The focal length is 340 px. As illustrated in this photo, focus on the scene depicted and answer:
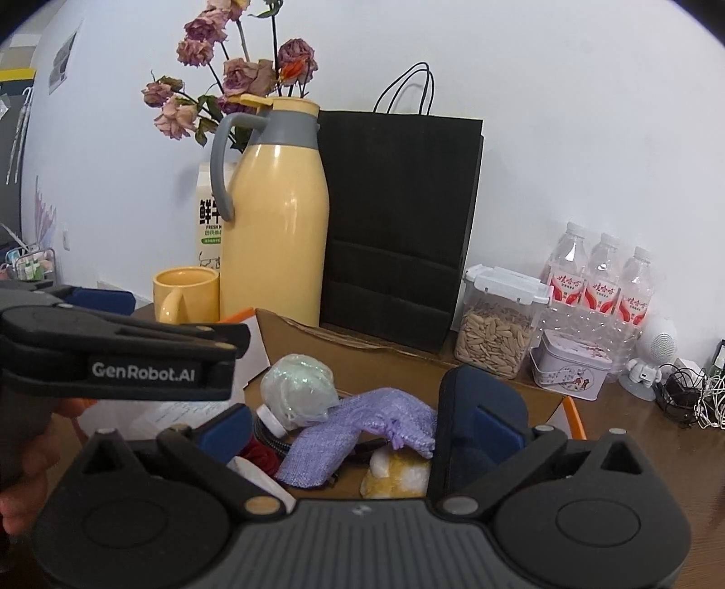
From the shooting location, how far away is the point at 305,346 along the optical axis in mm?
340

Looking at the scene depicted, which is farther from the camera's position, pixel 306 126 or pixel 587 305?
pixel 587 305

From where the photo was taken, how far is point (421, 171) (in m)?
0.41

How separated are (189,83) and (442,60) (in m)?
0.62

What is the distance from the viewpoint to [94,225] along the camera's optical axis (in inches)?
35.80

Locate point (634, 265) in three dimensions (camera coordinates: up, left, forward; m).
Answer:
(0.098, -0.430, 0.399)

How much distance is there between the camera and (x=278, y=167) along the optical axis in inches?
13.56

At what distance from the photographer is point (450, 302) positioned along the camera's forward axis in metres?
0.45

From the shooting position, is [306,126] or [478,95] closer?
[306,126]

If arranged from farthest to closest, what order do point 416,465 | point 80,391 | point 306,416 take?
point 306,416, point 416,465, point 80,391

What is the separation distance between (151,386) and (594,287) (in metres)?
0.54

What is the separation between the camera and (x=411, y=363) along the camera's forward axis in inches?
11.99

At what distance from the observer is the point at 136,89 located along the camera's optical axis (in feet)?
2.18

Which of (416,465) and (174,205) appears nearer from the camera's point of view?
(416,465)

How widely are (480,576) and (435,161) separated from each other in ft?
1.46

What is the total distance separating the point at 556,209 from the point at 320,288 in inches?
15.28

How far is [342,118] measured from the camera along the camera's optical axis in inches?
17.04

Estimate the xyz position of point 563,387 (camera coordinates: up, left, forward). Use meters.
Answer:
(-0.083, -0.275, 0.401)

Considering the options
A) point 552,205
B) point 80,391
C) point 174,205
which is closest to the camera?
point 80,391

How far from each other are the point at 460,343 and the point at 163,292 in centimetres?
40.0

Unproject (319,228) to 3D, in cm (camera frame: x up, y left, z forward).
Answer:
(12.0, 5.3, 39.7)

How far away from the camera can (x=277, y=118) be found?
0.33 m

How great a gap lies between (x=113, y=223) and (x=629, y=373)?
1.42 metres
